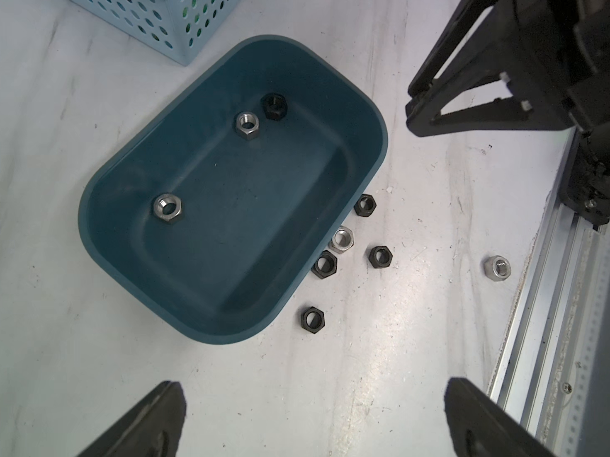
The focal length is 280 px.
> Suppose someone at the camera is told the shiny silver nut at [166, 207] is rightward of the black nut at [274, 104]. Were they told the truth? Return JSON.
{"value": "no"}
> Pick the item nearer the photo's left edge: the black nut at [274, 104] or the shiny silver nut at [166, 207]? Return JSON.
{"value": "the shiny silver nut"}
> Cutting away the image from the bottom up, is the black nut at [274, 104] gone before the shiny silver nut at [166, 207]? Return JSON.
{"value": "no"}
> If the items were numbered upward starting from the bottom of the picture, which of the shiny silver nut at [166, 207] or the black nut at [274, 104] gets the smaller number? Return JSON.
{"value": "the shiny silver nut"}
